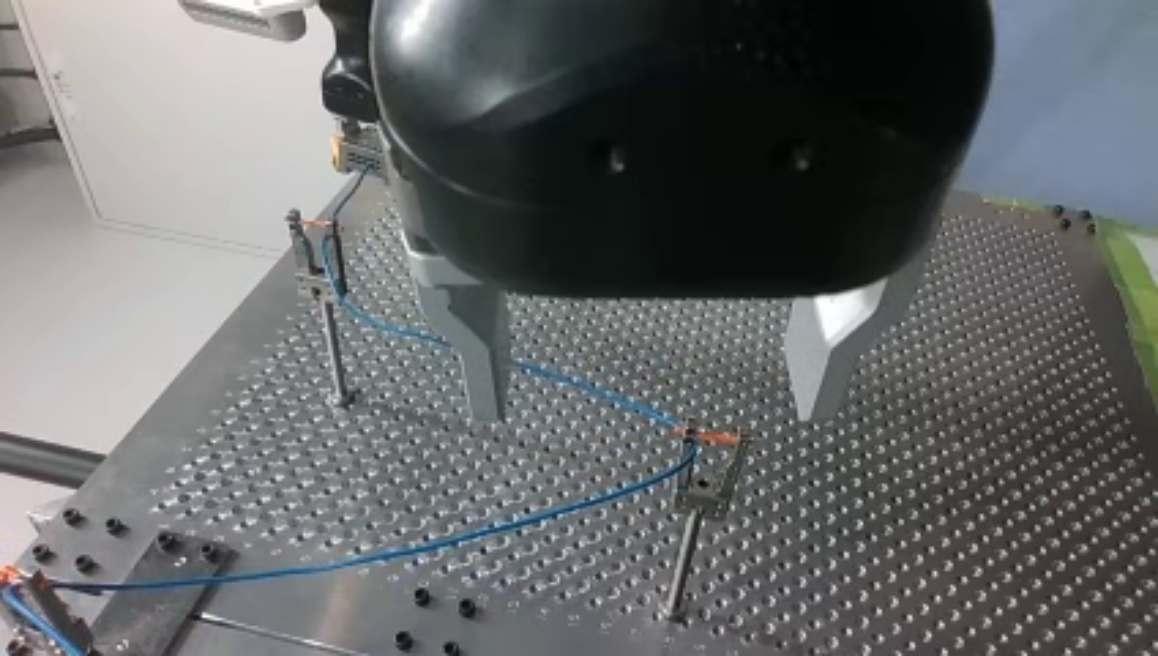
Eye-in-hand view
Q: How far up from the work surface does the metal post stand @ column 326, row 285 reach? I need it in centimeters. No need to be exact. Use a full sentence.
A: In this pose, the height of the metal post stand @ column 326, row 285 is 16 cm.
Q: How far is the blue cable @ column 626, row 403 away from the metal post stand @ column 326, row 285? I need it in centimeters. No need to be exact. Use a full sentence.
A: The straight-line distance between the blue cable @ column 626, row 403 and the metal post stand @ column 326, row 285 is 24 cm.
